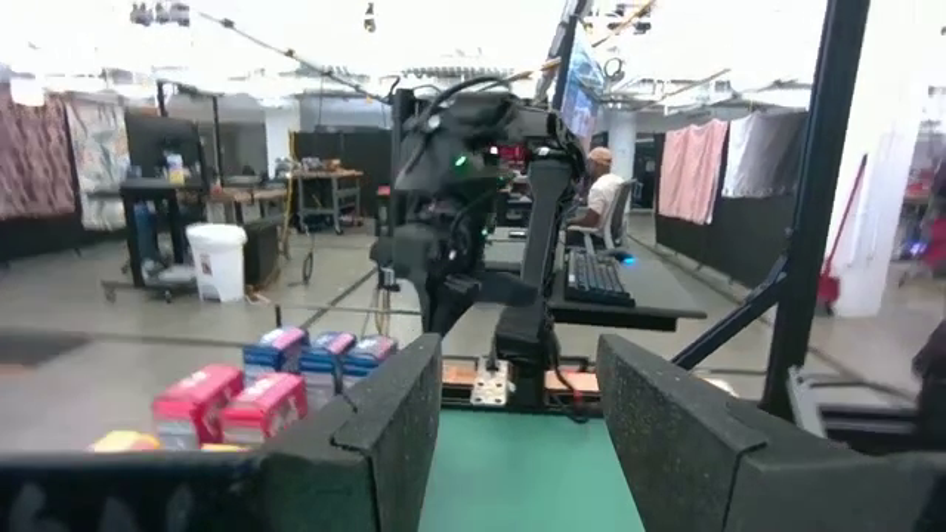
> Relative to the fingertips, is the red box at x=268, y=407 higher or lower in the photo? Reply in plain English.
In the photo, the red box at x=268, y=407 appears lower than the fingertips.
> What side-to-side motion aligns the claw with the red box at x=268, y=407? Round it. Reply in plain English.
Centering the tool tip on the red box at x=268, y=407 calls for a sideways translation of 0.19 m to the left.
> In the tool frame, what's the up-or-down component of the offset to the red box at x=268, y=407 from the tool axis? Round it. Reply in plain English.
The gripper's vertical error to the red box at x=268, y=407, expressed in its own frame, is 0.19 m down.
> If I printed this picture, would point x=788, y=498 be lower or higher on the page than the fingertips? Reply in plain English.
In the picture, point x=788, y=498 appears lower than the fingertips.
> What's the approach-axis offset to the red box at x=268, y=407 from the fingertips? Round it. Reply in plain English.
The forward offset of the red box at x=268, y=407 from the gripper's fingertips along the gripper's pointing direction is 0.24 m.
